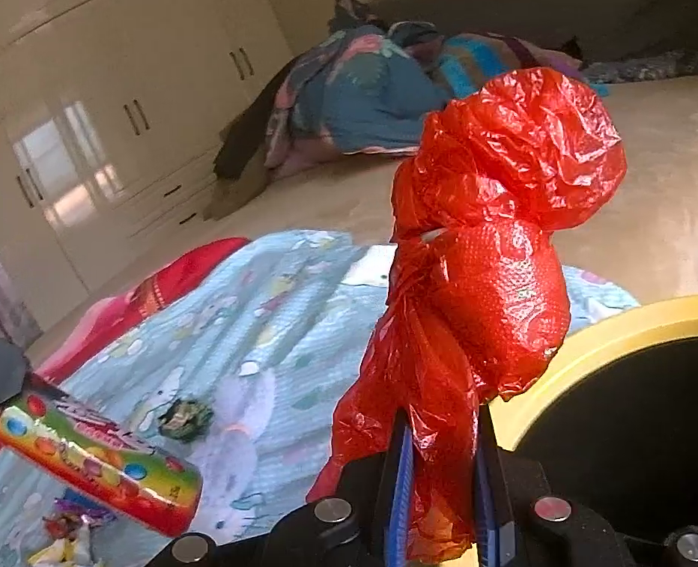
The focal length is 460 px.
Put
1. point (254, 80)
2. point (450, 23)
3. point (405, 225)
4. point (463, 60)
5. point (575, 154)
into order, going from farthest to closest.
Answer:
point (254, 80) → point (450, 23) → point (463, 60) → point (405, 225) → point (575, 154)

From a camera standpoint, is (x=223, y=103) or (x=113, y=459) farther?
(x=223, y=103)

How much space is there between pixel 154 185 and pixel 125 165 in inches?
9.52

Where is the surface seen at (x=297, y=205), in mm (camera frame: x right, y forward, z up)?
(-137, 1191, 202)

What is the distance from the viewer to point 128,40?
2.448m

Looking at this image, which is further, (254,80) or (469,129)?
(254,80)

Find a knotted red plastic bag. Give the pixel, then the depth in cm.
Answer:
(495, 255), 10.1 cm

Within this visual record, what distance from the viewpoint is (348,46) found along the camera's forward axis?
1159 millimetres

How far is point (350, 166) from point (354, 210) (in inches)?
19.26

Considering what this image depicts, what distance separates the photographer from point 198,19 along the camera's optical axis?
2.660 m

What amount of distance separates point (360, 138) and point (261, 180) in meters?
0.742

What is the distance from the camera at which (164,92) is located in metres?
2.646

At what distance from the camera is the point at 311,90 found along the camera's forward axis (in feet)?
4.324

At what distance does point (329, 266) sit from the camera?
0.576m

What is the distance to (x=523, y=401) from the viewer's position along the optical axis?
0.790 ft

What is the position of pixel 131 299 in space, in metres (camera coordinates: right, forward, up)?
(-0.477, 0.925, -0.027)

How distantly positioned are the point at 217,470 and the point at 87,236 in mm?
2770

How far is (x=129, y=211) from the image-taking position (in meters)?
2.661
